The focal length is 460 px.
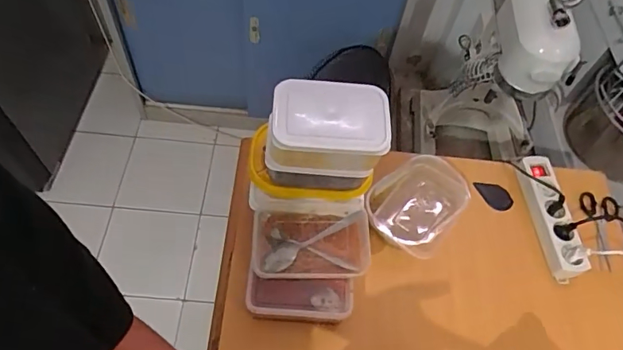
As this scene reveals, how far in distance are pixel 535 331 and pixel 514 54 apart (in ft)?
2.59

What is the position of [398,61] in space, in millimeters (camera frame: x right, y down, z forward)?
(342, -445, 1828)

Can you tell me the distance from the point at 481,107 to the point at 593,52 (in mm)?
361

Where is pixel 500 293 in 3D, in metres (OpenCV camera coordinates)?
(0.324, 0.203, 0.798)

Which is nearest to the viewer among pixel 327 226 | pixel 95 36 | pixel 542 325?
pixel 327 226

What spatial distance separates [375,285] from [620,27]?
1.15 metres

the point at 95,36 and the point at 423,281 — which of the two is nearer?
the point at 423,281

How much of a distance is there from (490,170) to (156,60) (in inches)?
50.99

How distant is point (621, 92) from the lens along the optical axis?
1.34 m

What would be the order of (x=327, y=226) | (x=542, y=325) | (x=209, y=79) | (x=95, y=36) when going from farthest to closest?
(x=209, y=79) → (x=95, y=36) → (x=542, y=325) → (x=327, y=226)

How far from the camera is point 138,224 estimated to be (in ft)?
5.22

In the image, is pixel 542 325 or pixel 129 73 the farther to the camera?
pixel 129 73

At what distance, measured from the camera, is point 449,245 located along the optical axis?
0.82m

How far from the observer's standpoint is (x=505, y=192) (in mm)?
883

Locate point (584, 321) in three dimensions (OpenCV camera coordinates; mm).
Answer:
(456, 245, 777)

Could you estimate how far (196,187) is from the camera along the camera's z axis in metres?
1.76

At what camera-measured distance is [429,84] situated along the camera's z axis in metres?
1.81

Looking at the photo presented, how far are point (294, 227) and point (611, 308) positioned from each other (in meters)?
0.55

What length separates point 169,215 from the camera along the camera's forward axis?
159.9 cm

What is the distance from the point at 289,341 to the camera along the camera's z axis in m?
0.73

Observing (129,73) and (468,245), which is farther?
(129,73)

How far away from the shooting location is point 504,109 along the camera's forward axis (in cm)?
157.7

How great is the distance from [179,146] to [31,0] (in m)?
0.68
